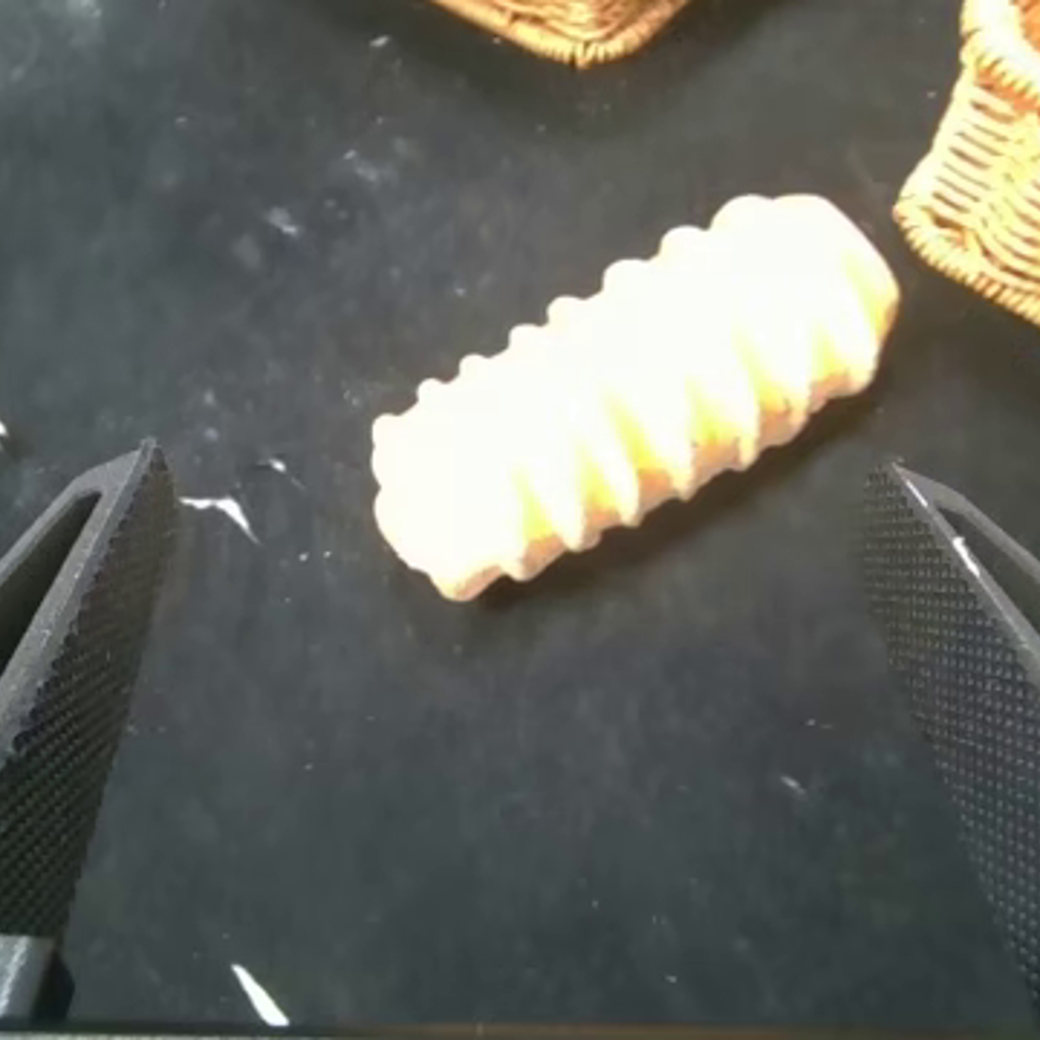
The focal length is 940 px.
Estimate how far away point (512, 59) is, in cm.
32.9
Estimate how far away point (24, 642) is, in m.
0.093
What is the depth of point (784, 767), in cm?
22.2
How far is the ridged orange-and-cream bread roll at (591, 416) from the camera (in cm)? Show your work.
True span ≈ 14.5 cm
Edges: (384, 535), (876, 254)
Apparent span = √((876 − 384)² + (535 − 254)²) = 567 px
Distance from the camera = focal length × true span / apparent span = 940 × 14.5 / 567 = 24.0 cm
